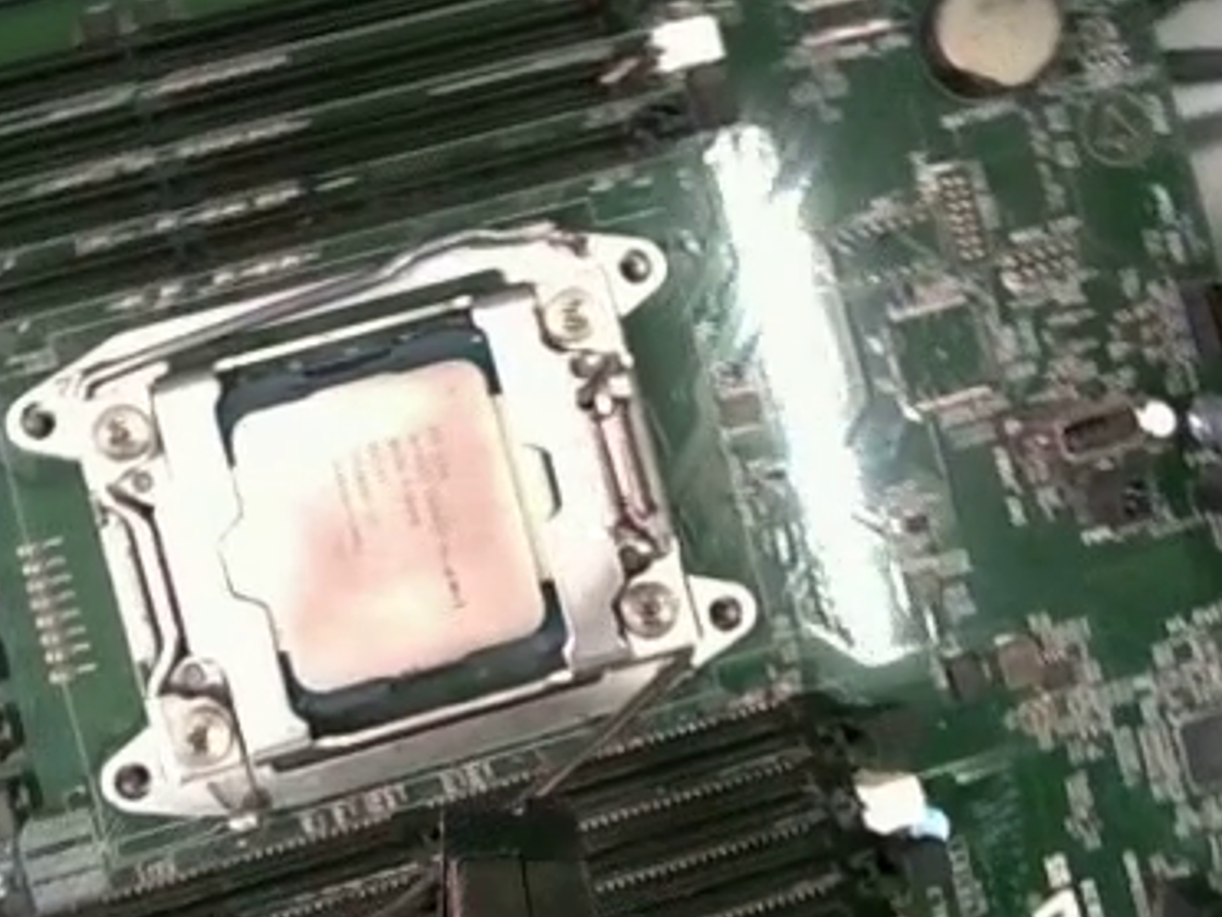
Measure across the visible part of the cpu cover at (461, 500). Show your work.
Physical size ≈ 8.3 cm
Endpoints: (120, 598), (651, 447)
Apparent size = sqrt((651 - 120)^2 + (598 - 447)^2) = 552 px
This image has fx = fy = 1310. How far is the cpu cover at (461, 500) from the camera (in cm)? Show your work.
Depth = focal length * physical size / apparent size = 1310 * 8.3 / 552 = 19.7 cm
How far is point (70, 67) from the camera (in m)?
0.196
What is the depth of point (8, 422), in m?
0.195
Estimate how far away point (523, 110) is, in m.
0.201
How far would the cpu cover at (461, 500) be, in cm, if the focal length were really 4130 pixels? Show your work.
Depth = focal length * physical size / apparent size = 4130 * 8.3 / 552 = 62.1 cm
